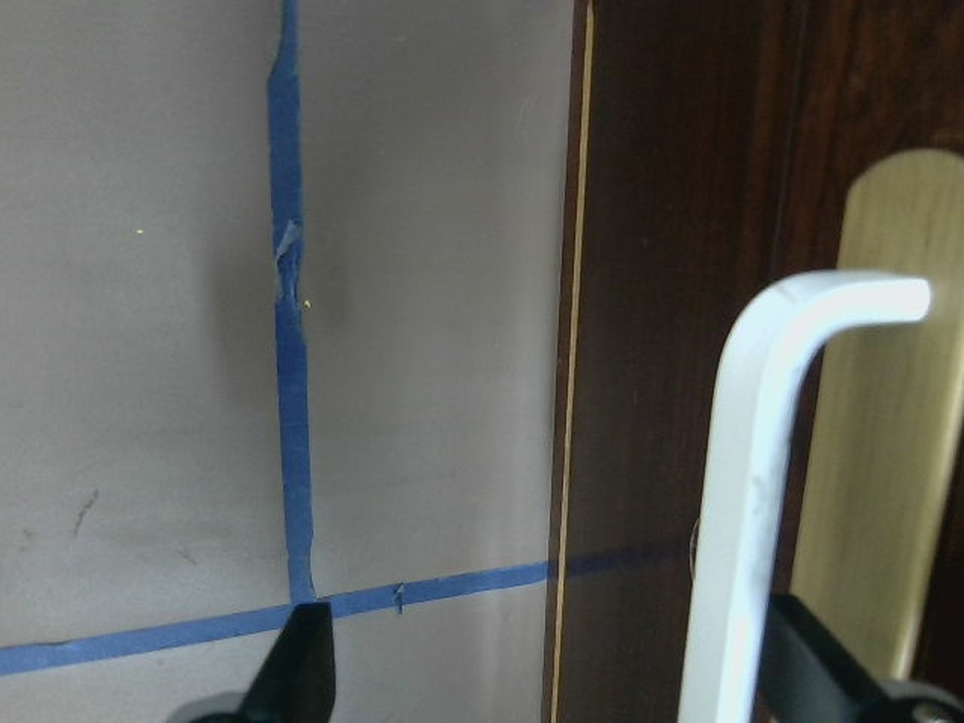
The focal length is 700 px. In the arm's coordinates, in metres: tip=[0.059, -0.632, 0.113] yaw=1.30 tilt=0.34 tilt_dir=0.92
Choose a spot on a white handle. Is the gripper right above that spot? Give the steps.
White handle: at (774, 339)
Where the gripper would land: (423, 447)
Error right in the image ≈ 0.024 m
Error up in the image ≈ 0.070 m
Image right, in the arm's axes = (cos(yaw), sin(yaw)) = (cos(1.30), sin(1.30)) = (0.267, 0.964)
Image up, in the arm's axes = (-sin(yaw), cos(yaw)) = (-0.964, 0.267)
Move = error right × image right + error up × image up = 0.024 × (0.267, 0.964) + 0.070 × (-0.964, 0.267) = (-0.061, 0.042) m
Goal = tip + move = (0.059, -0.632) + (-0.061, 0.042) = (-0.002, -0.590) m
Distance to move = √((-0.061)² + 0.042²) = 0.074 m
Lined up (within 0.02 m)? 0.074 ≥ 0.02, so no
